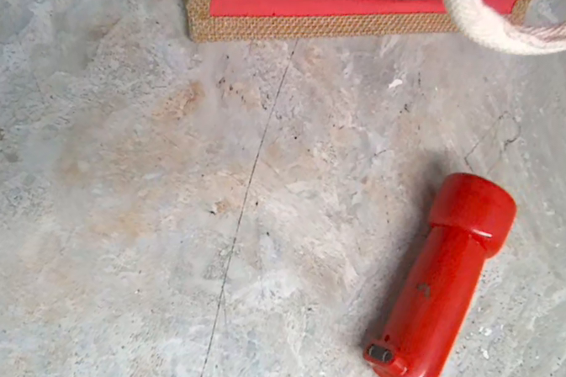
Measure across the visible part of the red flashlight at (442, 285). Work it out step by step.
Physical span: about 3.5 cm
Edges: (411, 271), (471, 299)
Span in pixels = sqrt((471 - 411)^2 + (299 - 271)^2) = 66 px
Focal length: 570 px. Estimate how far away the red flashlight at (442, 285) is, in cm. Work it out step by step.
Distance = focal length * physical span / span in pixels = 570 * 3.5 / 66 = 30.2 cm
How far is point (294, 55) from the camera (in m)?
0.347
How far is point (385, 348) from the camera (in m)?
0.303
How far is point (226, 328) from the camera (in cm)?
30.1
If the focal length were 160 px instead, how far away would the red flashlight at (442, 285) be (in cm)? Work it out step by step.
Distance = focal length * physical span / span in pixels = 160 * 3.5 / 66 = 8.5 cm
